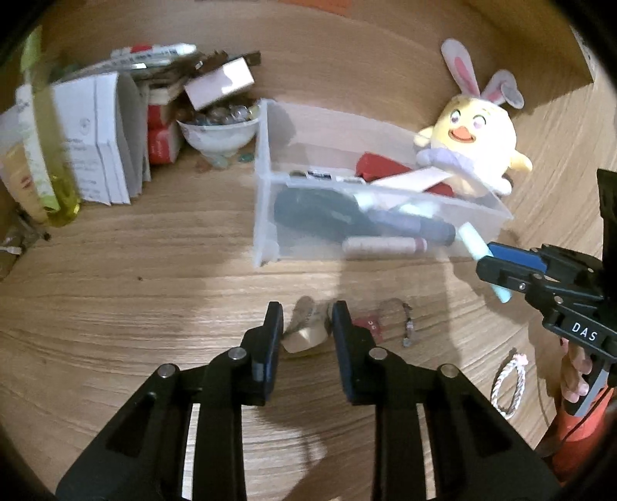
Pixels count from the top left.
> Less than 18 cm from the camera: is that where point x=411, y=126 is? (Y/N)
N
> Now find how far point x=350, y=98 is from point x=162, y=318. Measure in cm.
About 36.6 cm
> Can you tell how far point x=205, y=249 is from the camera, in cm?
About 17.2 cm
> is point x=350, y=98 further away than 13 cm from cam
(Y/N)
Y
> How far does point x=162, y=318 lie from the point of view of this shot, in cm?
About 12.9 cm
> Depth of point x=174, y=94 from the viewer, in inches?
About 6.9 in
